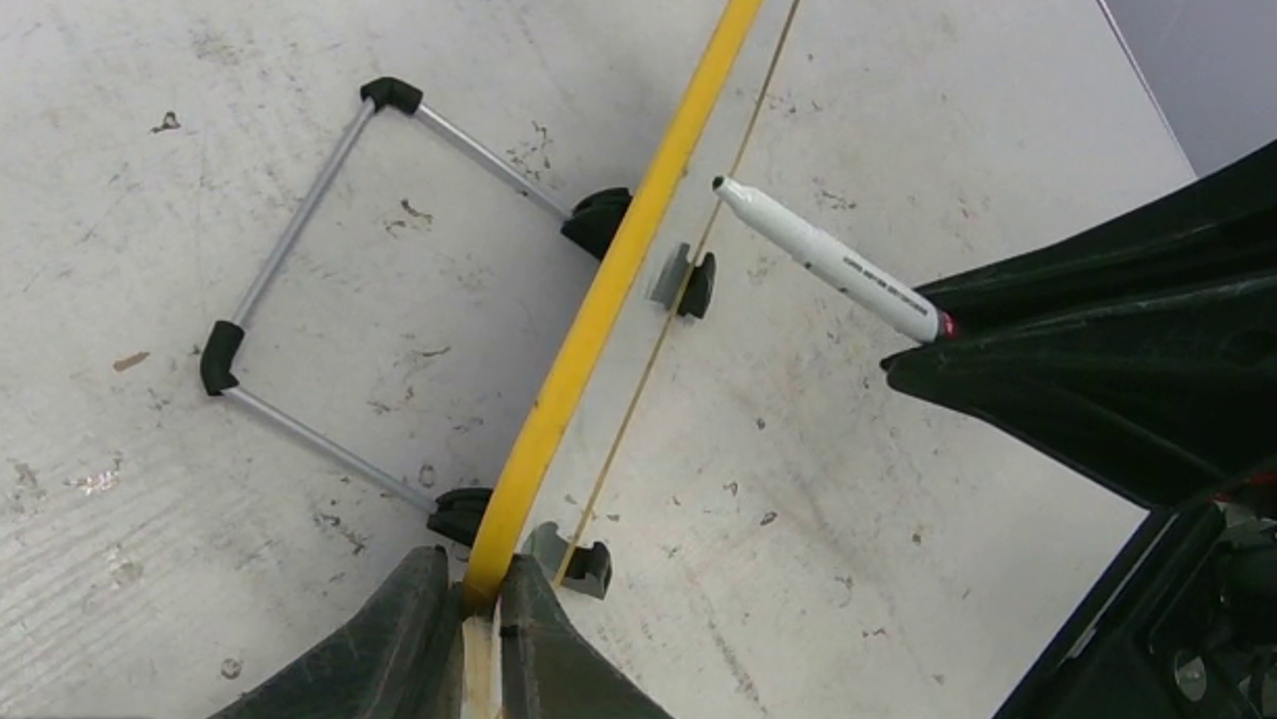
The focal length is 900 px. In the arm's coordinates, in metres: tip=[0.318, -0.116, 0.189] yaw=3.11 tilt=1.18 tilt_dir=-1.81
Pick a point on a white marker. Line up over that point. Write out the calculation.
White marker: at (815, 249)
Going straight down, the gripper lands at: (261, 629)
Gap right in the picture ~ 0.092 m
Gap up in the picture ~ 0.085 m
Picture right, in the arm's axes = (cos(yaw), sin(yaw)) = (cos(3.11), sin(3.11)) = (-1.000, 0.032)
Picture up, in the arm's axes = (-sin(yaw), cos(yaw)) = (-0.032, -1.000)
Move = gap right * picture right + gap up * picture up = 0.092 * (-1.000, 0.032) + 0.085 * (-0.032, -1.000) = (-0.095, -0.082) m
New position = tip + move = (0.318, -0.116) + (-0.095, -0.082) = (0.223, -0.198) m
Distance to move = sqrt((-0.095)**2 + (-0.082)**2) = 0.125 m
Lined up already (within 0.02 m)? 0.125 >= 0.02, so no
